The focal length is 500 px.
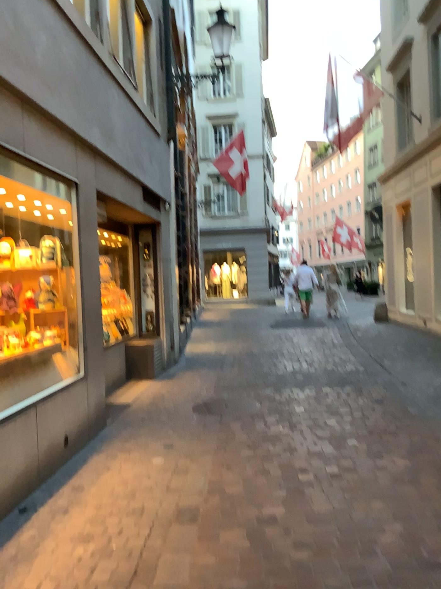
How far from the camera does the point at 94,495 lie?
3.12 m

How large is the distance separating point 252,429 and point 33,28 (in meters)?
3.53

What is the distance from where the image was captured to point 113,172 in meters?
4.88

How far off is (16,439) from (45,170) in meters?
1.96

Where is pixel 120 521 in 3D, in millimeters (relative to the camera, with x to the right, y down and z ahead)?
(-549, 1243, 2769)

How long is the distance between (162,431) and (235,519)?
1737 millimetres

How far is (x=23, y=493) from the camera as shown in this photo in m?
3.10

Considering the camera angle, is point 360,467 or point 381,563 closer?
point 381,563

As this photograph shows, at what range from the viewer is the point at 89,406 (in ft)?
14.1

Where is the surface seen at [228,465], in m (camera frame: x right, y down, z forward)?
(0.06, 1.21, 3.58)

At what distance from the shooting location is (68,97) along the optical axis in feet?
12.7

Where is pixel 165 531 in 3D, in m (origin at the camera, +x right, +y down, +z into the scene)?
(-0.29, 1.25, 2.68)

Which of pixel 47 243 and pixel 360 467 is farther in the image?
pixel 47 243

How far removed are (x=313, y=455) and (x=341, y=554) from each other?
127 centimetres

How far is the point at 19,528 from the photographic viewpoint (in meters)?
2.72

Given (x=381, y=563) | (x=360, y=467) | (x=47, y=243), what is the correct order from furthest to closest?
(x=47, y=243) → (x=360, y=467) → (x=381, y=563)

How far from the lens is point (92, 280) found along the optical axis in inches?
175

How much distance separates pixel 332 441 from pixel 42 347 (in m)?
2.35

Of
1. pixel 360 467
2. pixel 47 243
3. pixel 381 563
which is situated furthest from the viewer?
pixel 47 243

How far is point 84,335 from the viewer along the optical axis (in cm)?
433

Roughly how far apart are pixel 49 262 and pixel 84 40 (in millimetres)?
1942

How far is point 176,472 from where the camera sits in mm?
3505
